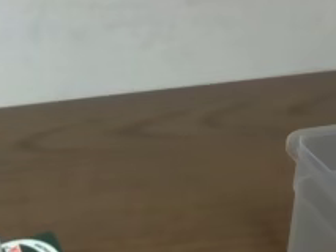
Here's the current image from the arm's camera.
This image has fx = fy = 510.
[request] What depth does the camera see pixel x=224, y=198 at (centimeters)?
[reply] The range from the camera to pixel x=224, y=198 is 44.0 cm.
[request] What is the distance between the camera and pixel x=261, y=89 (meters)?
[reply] The distance from the camera to pixel x=261, y=89 is 0.668 m.
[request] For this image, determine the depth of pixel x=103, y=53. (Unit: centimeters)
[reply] The range from the camera to pixel x=103, y=53 is 61.0 cm.
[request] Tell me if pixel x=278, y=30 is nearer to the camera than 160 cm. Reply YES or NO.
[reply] YES.
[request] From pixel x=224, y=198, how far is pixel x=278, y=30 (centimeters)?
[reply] The vector from pixel x=224, y=198 to pixel x=278, y=30 has a length of 30.8 cm.
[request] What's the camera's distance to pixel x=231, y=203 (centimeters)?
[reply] In this image, the depth of pixel x=231, y=203 is roughly 43.3 cm.
